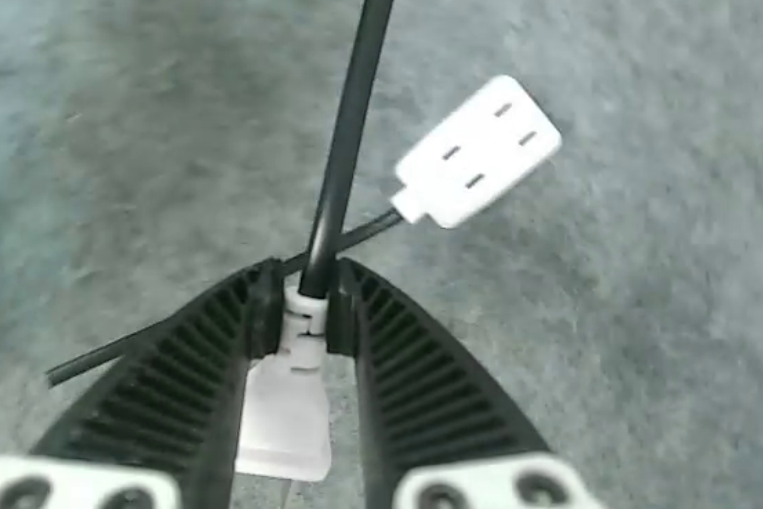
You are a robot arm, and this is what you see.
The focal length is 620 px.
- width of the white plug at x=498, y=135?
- 3.1 cm
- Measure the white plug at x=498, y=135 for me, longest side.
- 5.8 cm
